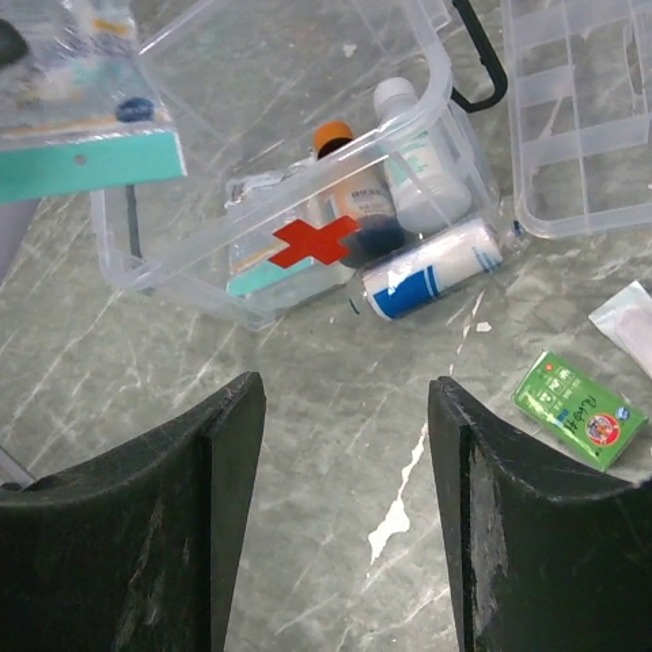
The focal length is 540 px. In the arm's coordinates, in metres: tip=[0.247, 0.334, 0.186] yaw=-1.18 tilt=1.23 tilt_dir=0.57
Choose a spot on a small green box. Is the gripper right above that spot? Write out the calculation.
Small green box: pixel (592, 420)
Spot straight below the gripper: (506, 436)
Offset right in the picture: about 0.047 m
Offset up in the picture: about 0.004 m
Picture right, in the arm's axes = (cos(yaw), sin(yaw)) = (cos(-1.18), sin(-1.18)) = (0.381, -0.925)
Picture up, in the arm's axes = (-sin(yaw), cos(yaw)) = (0.925, 0.381)
Move = offset right * picture right + offset up * picture up = 0.047 * (0.381, -0.925) + 0.004 * (0.925, 0.381) = (0.022, -0.042) m
New position = tip + move = (0.247, 0.334) + (0.022, -0.042) = (0.269, 0.292) m
Distance to move = sqrt(0.022^2 + (-0.042)^2) = 0.047 m
Lined up (within 0.02 m)? 0.047 >= 0.02, so no
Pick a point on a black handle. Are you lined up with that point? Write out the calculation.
Black handle: pixel (486, 53)
Spot straight below the gripper: (506, 436)
Offset right in the picture: about 0.023 m (measured parallel to the ground, though from here the point appears left of the landing spot)
Offset up in the picture: about 0.193 m
Picture right, in the arm's axes = (cos(yaw), sin(yaw)) = (cos(-1.18), sin(-1.18)) = (0.381, -0.925)
Picture up, in the arm's axes = (-sin(yaw), cos(yaw)) = (0.925, 0.381)
Move = offset right * picture right + offset up * picture up = 0.023 * (0.381, -0.925) + 0.193 * (0.925, 0.381) = (0.187, 0.052) m
New position = tip + move = (0.247, 0.334) + (0.187, 0.052) = (0.434, 0.386) m
Distance to move = sqrt(0.187^2 + 0.052^2) = 0.194 m
Lined up (within 0.02 m)? 0.194 >= 0.02, so no
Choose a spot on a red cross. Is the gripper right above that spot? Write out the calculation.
Red cross: pixel (309, 243)
Spot straight below the gripper: (506, 436)
Offset right in the picture: about -0.090 m
Offset up in the picture: about 0.110 m
Picture right, in the arm's axes = (cos(yaw), sin(yaw)) = (cos(-1.18), sin(-1.18)) = (0.381, -0.925)
Picture up, in the arm's axes = (-sin(yaw), cos(yaw)) = (0.925, 0.381)
Move = offset right * picture right + offset up * picture up = -0.090 * (0.381, -0.925) + 0.110 * (0.925, 0.381) = (0.067, 0.125) m
New position = tip + move = (0.247, 0.334) + (0.067, 0.125) = (0.314, 0.459) m
Distance to move = sqrt(0.067^2 + 0.125^2) = 0.142 m
Lined up (within 0.02 m)? 0.142 >= 0.02, so no
